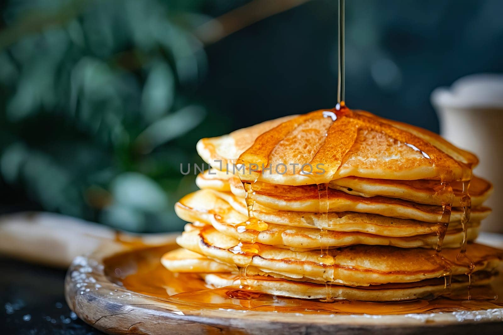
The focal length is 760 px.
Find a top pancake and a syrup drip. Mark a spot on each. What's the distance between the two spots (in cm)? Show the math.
Top pancake: pixel (336, 151), depth: about 29.8 cm
Syrup drip: pixel (465, 226), depth: about 30.9 cm
Difference across the image: about 6.1 cm
Depth difference = 30.9 - 29.8 = 1.1 cm
Total distance = sqrt(difference across the image^2 + depth difference^2) = sqrt(6.1^2 + 1.1^2) = 6.2 cm
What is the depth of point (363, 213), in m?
0.299
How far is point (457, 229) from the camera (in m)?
0.316
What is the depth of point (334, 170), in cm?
28.8
